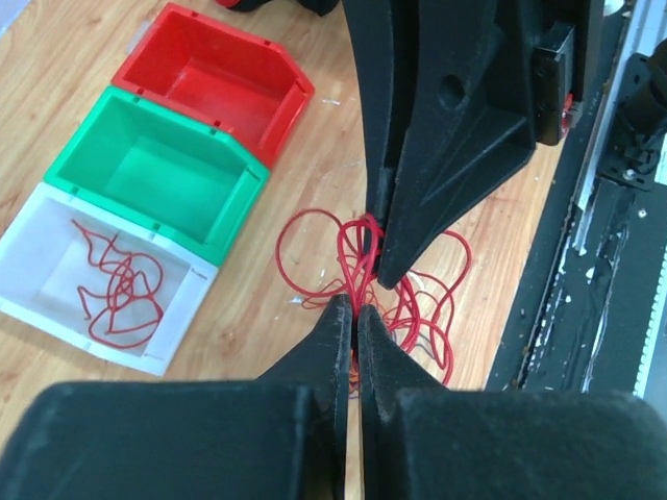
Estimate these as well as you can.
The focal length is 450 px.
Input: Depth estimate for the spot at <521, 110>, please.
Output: 15.2 centimetres
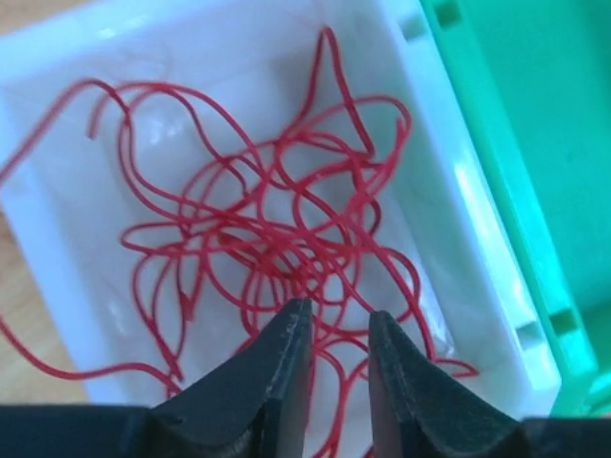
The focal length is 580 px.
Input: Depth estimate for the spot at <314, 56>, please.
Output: 22.3 centimetres
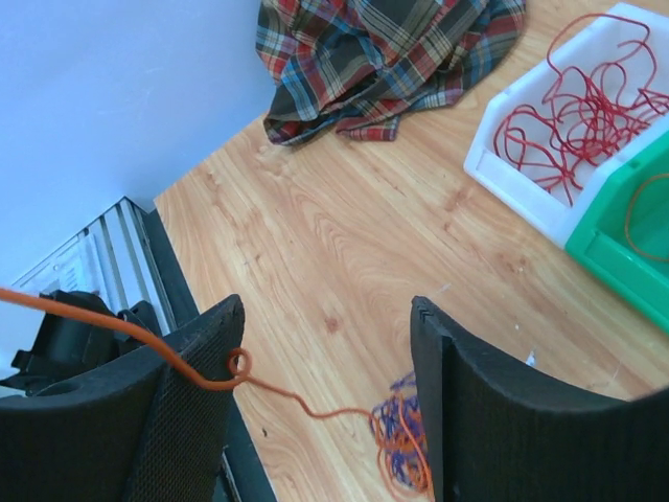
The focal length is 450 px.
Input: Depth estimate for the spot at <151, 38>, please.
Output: 55.0 centimetres
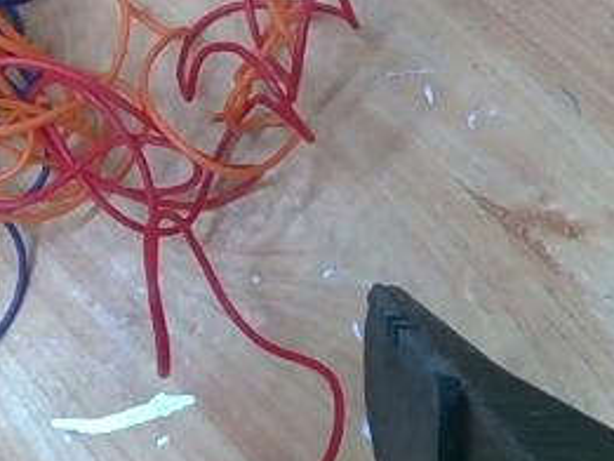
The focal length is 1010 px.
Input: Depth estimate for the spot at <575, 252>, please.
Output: 22.1 centimetres
